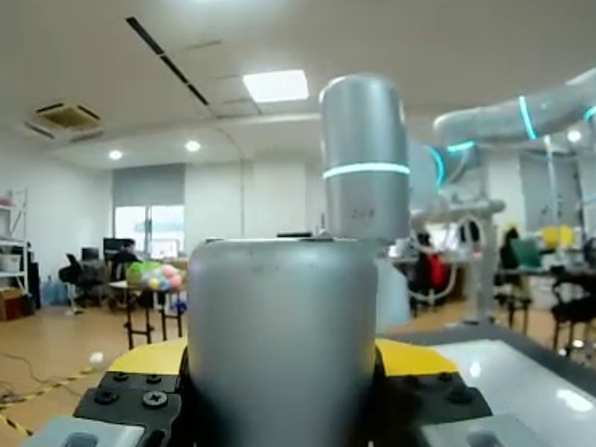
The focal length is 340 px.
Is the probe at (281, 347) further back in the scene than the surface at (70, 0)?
No
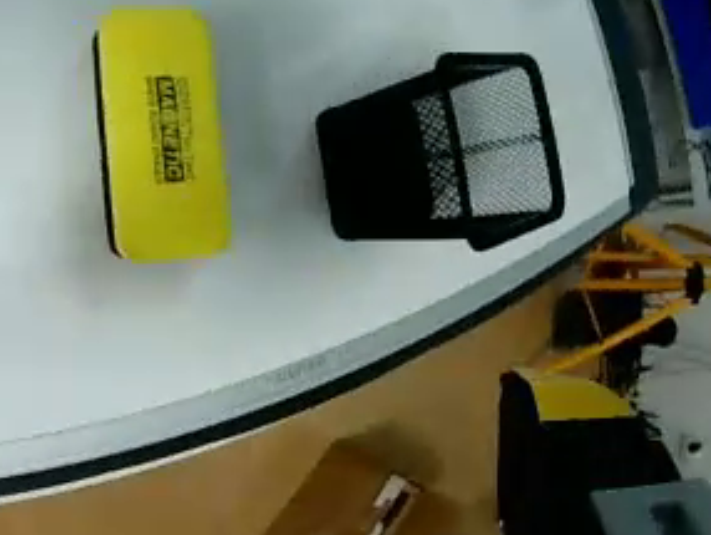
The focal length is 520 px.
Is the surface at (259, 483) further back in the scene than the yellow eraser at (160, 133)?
Yes
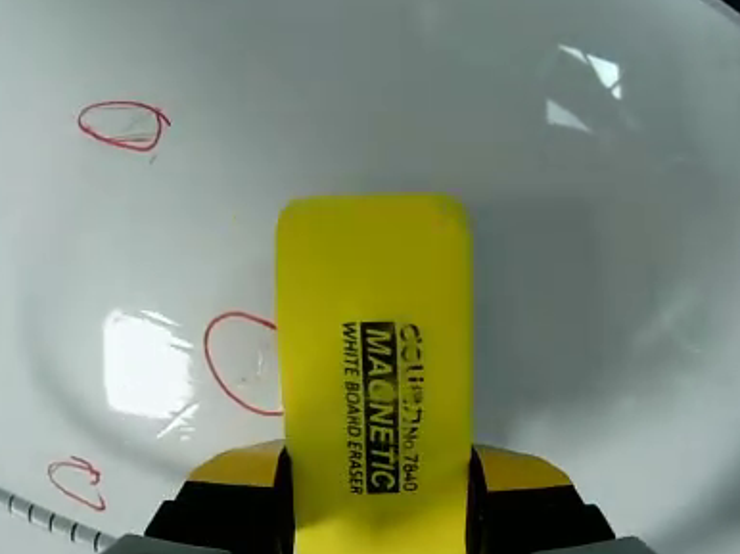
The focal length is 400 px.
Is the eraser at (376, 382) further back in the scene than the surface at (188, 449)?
No
